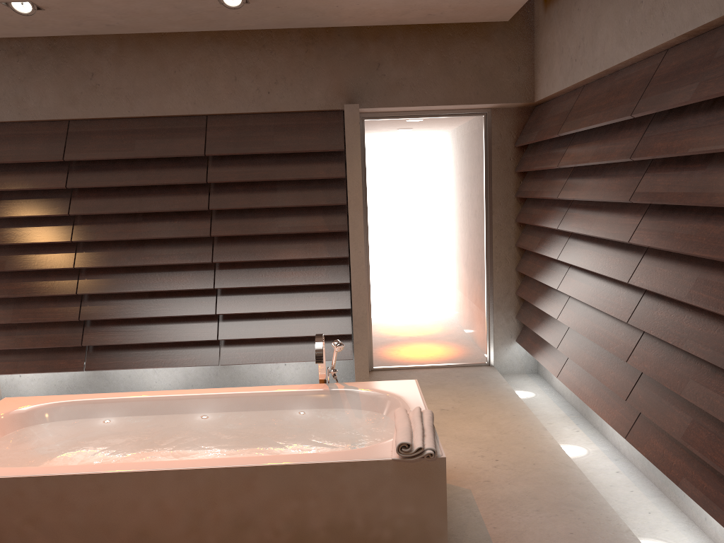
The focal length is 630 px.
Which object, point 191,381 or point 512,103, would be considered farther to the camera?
point 191,381

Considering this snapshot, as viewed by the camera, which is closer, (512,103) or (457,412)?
(457,412)

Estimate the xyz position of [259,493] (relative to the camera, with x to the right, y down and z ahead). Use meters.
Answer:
(-0.36, 0.77, 2.19)

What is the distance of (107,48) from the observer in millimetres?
4349

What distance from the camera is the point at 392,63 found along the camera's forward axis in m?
4.41

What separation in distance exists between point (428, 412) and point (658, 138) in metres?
1.51

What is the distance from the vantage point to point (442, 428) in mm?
3741

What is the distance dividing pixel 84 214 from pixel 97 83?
0.92 meters

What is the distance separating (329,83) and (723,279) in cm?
298

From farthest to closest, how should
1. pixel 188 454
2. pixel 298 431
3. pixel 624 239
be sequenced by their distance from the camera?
pixel 624 239 > pixel 298 431 > pixel 188 454

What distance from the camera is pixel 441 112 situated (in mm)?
4715

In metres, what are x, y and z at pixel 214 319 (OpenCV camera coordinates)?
(-1.09, 0.35, 4.62)

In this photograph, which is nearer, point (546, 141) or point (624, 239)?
point (624, 239)

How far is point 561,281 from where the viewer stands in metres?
3.91

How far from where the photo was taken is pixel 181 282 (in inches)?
178

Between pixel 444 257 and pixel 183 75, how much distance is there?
2.33m

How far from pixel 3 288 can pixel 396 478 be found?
3597 mm

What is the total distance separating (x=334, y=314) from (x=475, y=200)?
1.40 m

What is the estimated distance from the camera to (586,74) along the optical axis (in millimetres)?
3502

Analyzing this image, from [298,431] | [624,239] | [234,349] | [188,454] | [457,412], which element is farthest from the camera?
[234,349]

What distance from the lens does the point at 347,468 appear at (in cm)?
218

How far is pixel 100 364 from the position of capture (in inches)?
180

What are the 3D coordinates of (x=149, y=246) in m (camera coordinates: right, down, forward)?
(-1.53, -0.18, 4.53)
